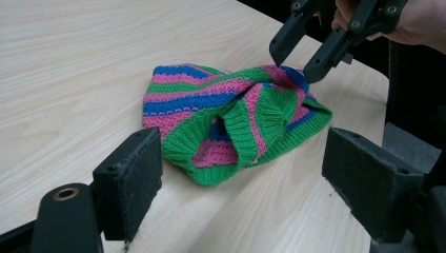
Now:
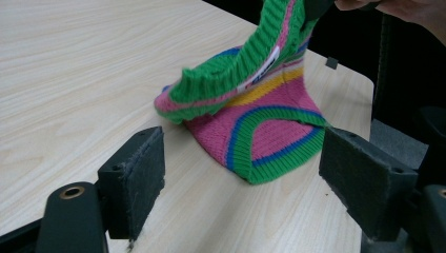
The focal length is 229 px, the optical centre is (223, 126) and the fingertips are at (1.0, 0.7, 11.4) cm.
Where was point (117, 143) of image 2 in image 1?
[130, 124]
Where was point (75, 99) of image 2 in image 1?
[90, 79]
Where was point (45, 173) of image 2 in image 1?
[61, 147]
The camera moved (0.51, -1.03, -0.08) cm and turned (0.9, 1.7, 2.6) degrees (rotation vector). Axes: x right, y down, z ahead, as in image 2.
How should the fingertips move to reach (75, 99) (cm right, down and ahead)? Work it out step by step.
Match in image 1: (90, 79)
Lens distortion: small
With the camera's turn undone = (90, 79) rotated by (-0.9, -1.7, -2.6) degrees = (79, 88)
Parallax in y = 88 − 99 = -11 px
Pixels from centre = 88 − 126 = -38 px
Depth = (focal length × move down − pixels from centre × move ahead) ÷ parallax = (229 × (-1.03) − (-38) × (-0.08)) ÷ (-11) = (-235.87 − 3.04) ÷ (-11) = -238.91 ÷ (-11) = 21.7 cm
Right of the camera ≈ -14.2 cm
Down from the camera ≈ -2.6 cm
Offset = (right, down, depth) − fingertips = (-14.2, -2.6, 21.7) − (1.0, 0.7, 11.4) = (-15.2, -3.3, 10.3) cm
Between the fingers? no
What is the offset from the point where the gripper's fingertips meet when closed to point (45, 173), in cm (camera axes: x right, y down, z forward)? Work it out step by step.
Match in image 1: (61, 147)
Lens distortion: small
With the camera's turn undone = (61, 147) rotated by (-0.9, -1.7, -2.6) degrees = (52, 159)
Parallax in y = 159 − 173 = -14 px
Pixels from centre = 159 − 126 = 33 px
Depth = (focal length × move down − pixels from centre × move ahead) ÷ parallax = (229 × (-1.03) − 33 × (-0.08)) ÷ (-14) = (-235.87 − (-2.64)) ÷ (-14) = -233.23 ÷ (-14) = 16.7 cm
Right of the camera = (x − centre x) × depth ÷ focal length = (45 − 223) × 16.7 ÷ 229 = -13.0 cm
Down from the camera = (y − centre y) × depth ÷ focal length = (173 − 126) × 16.7 ÷ 229 = 3.4 cm
Offset = (right, down, depth) − fingertips = (-13.0, 3.4, 16.7) − (1.0, 0.7, 11.4) = (-14.0, 2.7, 5.3) cm
Between the fingers? no
